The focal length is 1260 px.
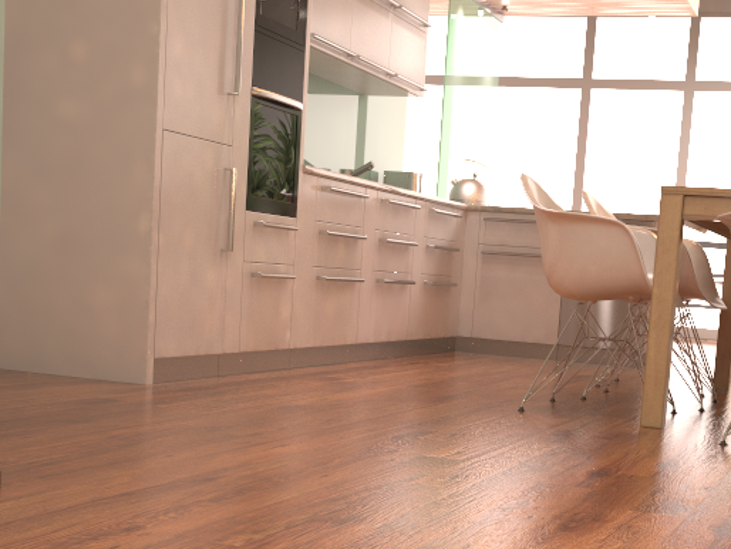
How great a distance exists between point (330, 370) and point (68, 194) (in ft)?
5.05

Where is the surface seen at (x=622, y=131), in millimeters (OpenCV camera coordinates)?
(2542, -1404, 12543)

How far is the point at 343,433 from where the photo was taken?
11.7 ft

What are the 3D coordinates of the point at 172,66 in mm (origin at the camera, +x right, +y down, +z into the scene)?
(-672, -722, 4626)

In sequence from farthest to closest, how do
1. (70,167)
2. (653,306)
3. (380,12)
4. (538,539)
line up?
(380,12)
(70,167)
(653,306)
(538,539)

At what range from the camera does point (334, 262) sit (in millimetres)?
6002

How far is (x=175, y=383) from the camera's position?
467cm

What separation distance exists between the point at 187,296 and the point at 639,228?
1.75 m

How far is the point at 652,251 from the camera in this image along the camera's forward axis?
4.82m

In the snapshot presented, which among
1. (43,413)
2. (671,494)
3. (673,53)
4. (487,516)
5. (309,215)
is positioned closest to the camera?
(487,516)

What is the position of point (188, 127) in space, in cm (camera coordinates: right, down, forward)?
(-64, -52, 474)

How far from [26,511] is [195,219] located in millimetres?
2649

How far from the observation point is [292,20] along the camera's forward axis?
5.48m

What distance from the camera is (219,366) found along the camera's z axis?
506 centimetres

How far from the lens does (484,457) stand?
324 cm

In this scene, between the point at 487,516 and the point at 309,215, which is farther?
the point at 309,215

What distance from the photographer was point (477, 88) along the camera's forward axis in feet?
33.4

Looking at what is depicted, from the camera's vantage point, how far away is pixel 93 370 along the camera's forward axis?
463 cm

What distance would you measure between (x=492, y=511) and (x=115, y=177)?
2535 millimetres

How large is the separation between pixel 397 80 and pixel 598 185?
5.59m

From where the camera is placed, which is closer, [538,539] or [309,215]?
[538,539]

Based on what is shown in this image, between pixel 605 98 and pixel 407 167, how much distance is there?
7.13 feet

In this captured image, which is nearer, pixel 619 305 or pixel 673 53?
pixel 619 305
